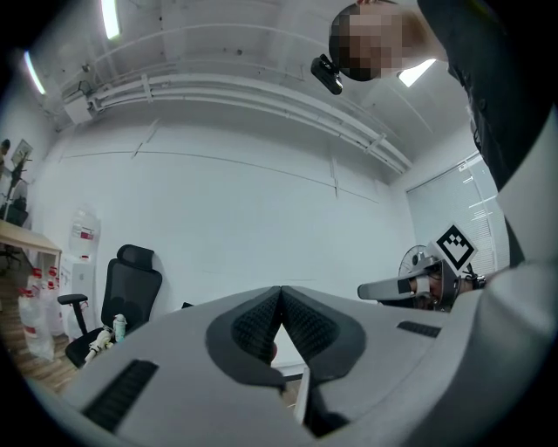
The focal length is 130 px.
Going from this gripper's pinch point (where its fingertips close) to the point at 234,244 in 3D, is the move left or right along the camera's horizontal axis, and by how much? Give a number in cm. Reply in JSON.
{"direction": "left", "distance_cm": 38.9}

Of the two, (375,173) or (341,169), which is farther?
(375,173)

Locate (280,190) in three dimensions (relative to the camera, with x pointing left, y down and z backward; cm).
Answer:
(0.0, -33.0, -130.6)

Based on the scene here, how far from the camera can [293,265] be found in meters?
1.14

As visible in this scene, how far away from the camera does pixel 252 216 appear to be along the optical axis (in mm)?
1154

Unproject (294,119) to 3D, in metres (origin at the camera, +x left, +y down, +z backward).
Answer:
(-0.156, -1.169, -1.247)

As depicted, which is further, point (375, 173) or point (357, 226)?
point (375, 173)

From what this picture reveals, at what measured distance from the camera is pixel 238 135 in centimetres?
136.4

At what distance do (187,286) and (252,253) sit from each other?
1.933 ft

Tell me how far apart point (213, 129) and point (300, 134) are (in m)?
1.17

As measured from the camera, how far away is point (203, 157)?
1.16m

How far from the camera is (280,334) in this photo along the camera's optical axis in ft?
2.18

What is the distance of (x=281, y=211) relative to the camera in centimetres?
124.4

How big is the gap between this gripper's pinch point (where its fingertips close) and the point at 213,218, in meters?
1.11

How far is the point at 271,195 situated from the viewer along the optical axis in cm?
126.4

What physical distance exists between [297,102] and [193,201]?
4.758 feet

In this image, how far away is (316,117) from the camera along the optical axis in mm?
1209

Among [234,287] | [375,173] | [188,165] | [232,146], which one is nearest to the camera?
[234,287]

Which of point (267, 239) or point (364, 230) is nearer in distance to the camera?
point (267, 239)

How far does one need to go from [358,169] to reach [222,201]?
2.00 m

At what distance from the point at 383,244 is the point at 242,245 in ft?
5.99

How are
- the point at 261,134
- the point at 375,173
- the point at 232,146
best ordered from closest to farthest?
the point at 232,146 < the point at 261,134 < the point at 375,173

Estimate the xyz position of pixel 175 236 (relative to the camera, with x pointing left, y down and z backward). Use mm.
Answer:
(862, 106, -917)

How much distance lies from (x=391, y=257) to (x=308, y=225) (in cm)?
144.7

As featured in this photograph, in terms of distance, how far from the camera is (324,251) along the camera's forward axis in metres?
1.27

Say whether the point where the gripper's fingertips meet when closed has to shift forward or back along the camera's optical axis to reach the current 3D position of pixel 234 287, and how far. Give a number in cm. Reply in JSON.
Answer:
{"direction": "forward", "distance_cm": 84.2}

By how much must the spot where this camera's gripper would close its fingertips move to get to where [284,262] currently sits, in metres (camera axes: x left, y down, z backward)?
(-0.030, 0.289, -1.015)
